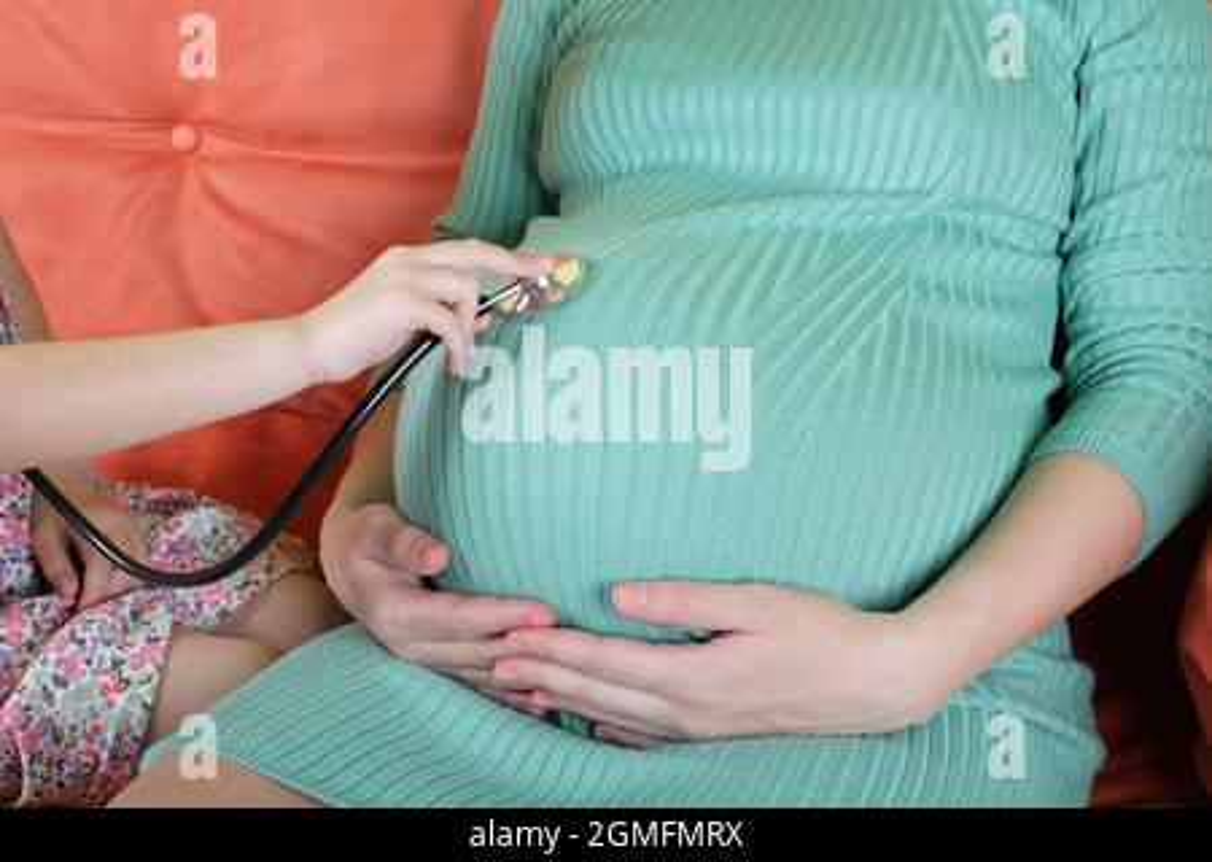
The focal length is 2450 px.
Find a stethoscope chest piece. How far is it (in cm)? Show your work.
Location: (540, 289)
Edges: (494, 311), (585, 268)
Size in the image = √((585 − 494)² + (311 − 268)²) = 101 px
Physical size ≈ 4.3 cm
Depth = focal length × physical size ÷ size in the image = 2450 × 4.3 ÷ 101 = 104.3 cm
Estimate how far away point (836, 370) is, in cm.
105.3
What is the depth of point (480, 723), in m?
1.051
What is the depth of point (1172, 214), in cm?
112.2
